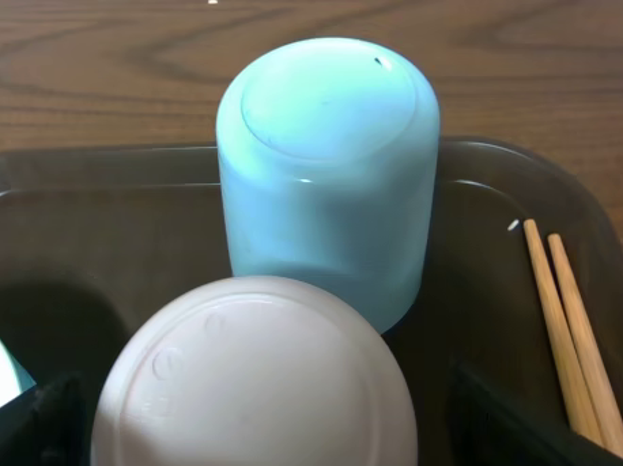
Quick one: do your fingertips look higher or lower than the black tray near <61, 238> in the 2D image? lower
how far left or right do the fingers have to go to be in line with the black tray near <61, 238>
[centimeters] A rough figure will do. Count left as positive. 10
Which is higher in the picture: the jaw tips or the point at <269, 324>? the point at <269, 324>
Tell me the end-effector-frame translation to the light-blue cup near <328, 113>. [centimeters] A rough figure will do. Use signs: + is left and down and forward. -1, -6, 4
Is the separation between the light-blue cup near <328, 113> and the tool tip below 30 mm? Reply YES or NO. NO
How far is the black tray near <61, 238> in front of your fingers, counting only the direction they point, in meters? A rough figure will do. 0.11
